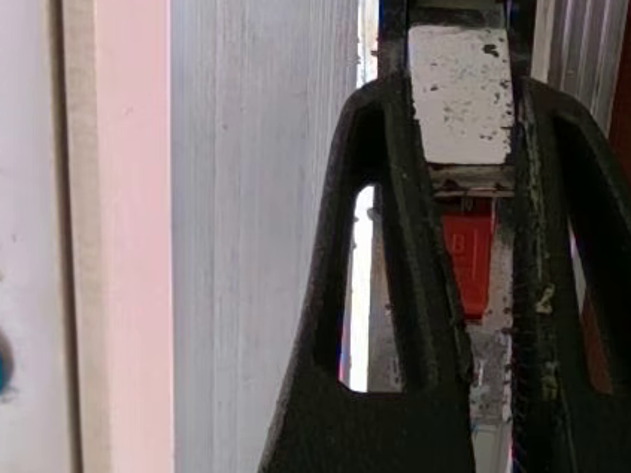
### Depth reading at pixel (18,2)? I need it in cm. Answer in JSON.
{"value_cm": 40.4}

### What's the z-distance of pixel (41,384) from the camera? I need it in cm. Answer in JSON.
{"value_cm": 47.6}

### Pixel (49,157) — depth? I need it in cm. Answer in JSON.
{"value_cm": 42.9}

### Distance from pixel (49,157) to pixel (2,179)? I need it in cm. Answer in JSON.
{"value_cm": 2.6}

### Report the depth value at pixel (2,179). I need it in cm. Answer in JSON.
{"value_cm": 43.8}

